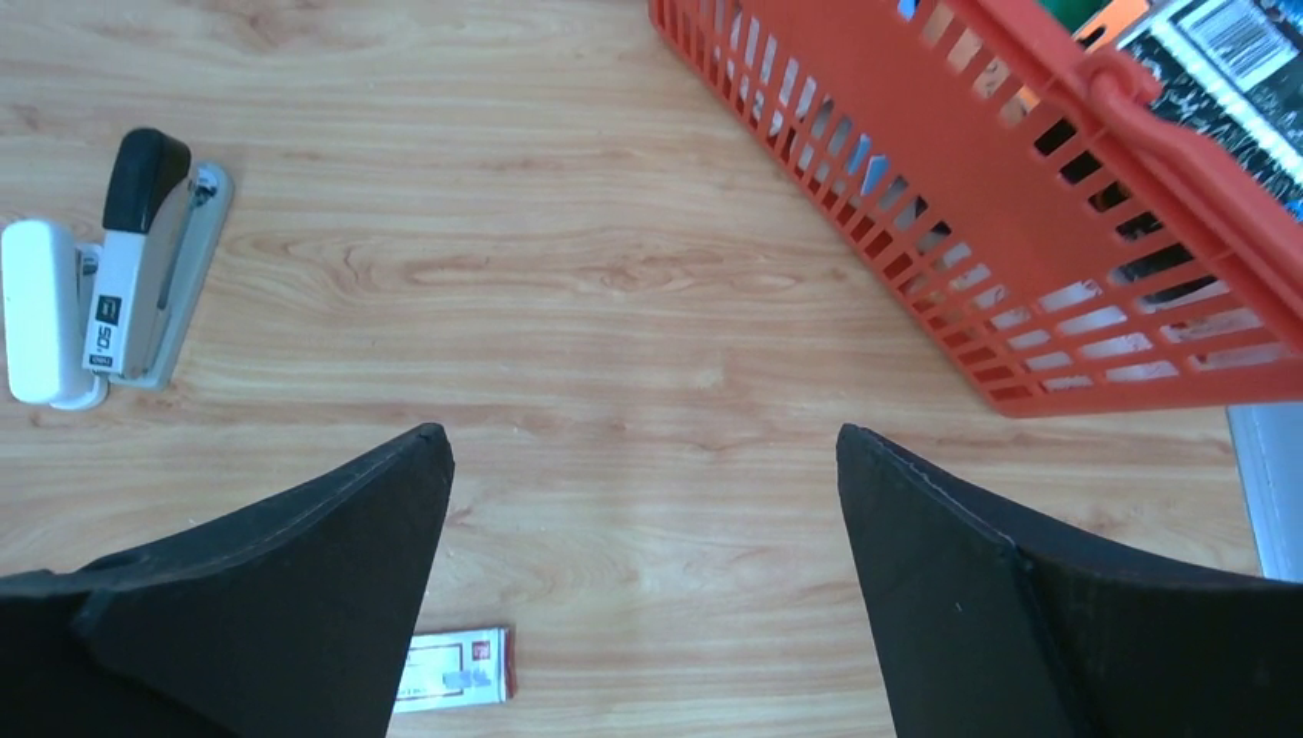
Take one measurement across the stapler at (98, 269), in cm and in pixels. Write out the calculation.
Physical size ≈ 16.5 cm
Edges: (52, 406), (146, 129)
Size in pixels = √((146 - 52)² + (406 - 129)²) = 293 px
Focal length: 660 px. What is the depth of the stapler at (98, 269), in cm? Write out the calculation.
Depth = focal length × physical size / size in pixels = 660 × 16.5 / 293 = 37.2 cm
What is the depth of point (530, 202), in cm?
44.9
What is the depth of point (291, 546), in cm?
8.4
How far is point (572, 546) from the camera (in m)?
0.395
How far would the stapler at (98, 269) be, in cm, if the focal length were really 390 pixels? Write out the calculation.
Depth = focal length × physical size / size in pixels = 390 × 16.5 / 293 = 22.0 cm
